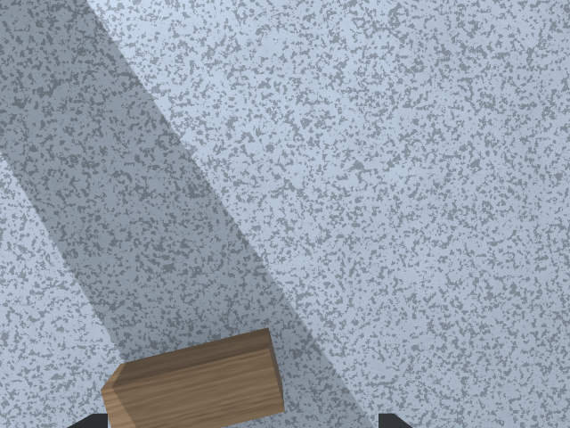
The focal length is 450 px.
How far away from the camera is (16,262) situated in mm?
271

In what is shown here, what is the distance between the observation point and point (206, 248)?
0.903 ft

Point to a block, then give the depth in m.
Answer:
(198, 385), 0.247 m

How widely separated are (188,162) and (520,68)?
211 millimetres

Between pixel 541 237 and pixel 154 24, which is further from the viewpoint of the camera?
pixel 541 237

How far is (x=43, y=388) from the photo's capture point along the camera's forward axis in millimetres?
278

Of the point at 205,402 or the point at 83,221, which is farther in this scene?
the point at 83,221

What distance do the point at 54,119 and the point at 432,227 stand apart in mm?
238

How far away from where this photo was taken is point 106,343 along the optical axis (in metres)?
0.277

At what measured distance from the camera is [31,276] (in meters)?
0.272

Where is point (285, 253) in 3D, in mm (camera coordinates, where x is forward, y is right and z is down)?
(278, 0, 25)

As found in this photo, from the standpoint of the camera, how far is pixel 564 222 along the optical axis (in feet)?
0.930

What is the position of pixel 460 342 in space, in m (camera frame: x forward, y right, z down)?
(0.287, 0.113, 0.083)

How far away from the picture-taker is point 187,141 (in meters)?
0.269

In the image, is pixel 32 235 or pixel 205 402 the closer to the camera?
pixel 205 402

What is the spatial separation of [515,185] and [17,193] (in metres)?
0.305

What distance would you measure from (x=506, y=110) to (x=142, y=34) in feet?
0.736

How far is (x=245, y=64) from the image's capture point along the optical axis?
0.267m
